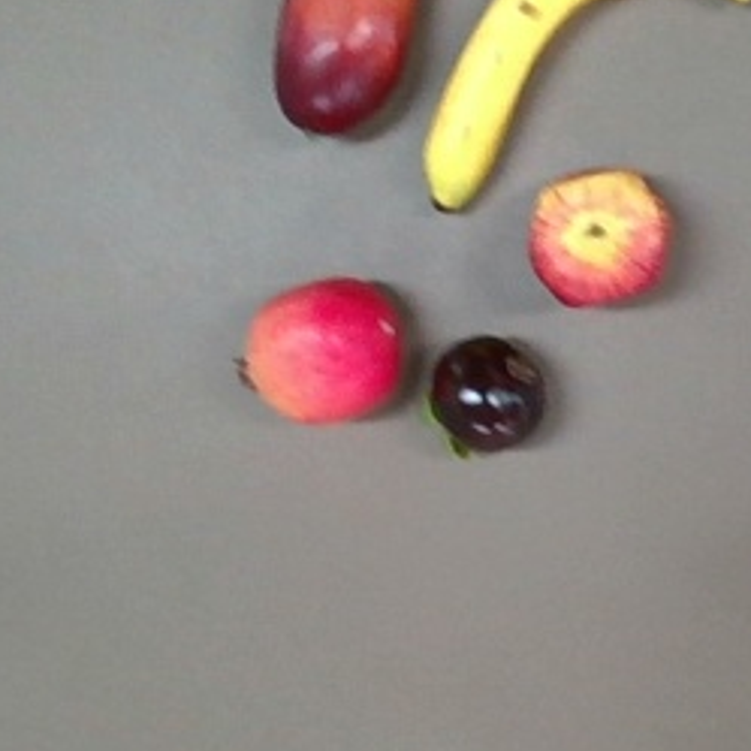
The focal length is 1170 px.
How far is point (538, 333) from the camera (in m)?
0.628
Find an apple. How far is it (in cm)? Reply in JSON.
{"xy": [601, 239], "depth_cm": 55.4}
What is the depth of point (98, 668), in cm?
69.8
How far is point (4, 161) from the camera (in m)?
0.655
